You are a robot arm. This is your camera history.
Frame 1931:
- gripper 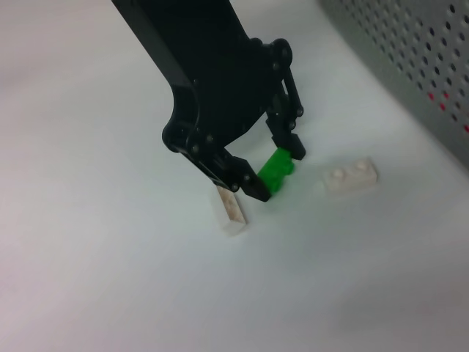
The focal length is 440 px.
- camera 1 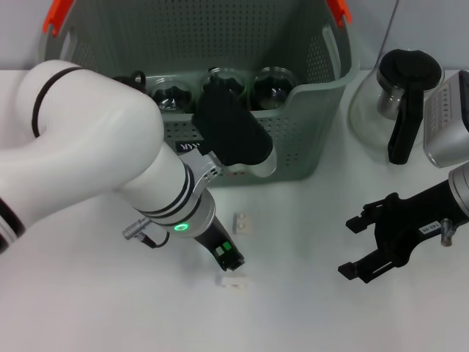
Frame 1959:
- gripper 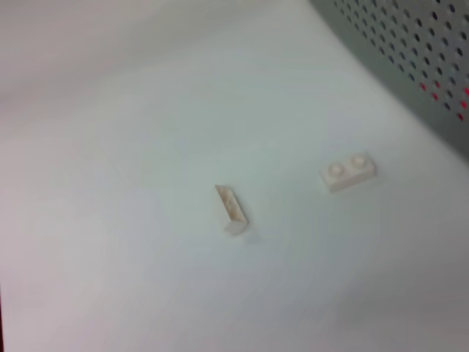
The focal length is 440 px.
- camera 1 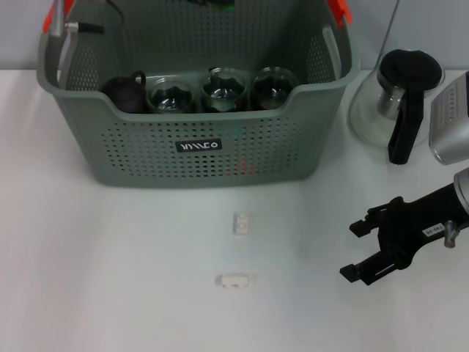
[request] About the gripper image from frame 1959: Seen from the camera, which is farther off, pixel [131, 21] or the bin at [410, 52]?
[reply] For pixel [131, 21] versus the bin at [410, 52], the deeper object is pixel [131, 21].
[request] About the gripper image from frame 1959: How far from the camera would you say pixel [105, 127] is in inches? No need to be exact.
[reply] The camera's distance to pixel [105, 127] comes out to 15 inches.
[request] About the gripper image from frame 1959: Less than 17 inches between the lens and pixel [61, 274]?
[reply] yes
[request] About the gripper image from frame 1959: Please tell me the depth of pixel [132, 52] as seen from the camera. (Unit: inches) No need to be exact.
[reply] Along the camera's viewing axis, pixel [132, 52] is 17 inches out.
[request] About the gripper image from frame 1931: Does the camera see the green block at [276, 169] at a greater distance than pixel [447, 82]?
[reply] yes
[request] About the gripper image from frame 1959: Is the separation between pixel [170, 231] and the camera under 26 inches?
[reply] yes
